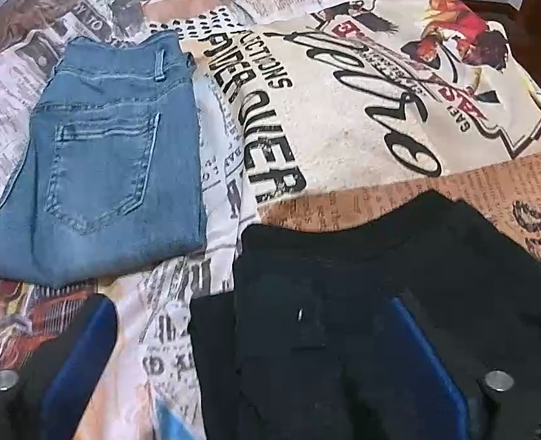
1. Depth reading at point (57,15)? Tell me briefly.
The range from the camera to point (57,15) is 0.448 m.
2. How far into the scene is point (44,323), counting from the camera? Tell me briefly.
The z-distance from the camera to point (44,323) is 0.277 m.
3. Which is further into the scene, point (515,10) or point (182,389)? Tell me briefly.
Comparing point (515,10) with point (182,389), the object at greater depth is point (515,10).
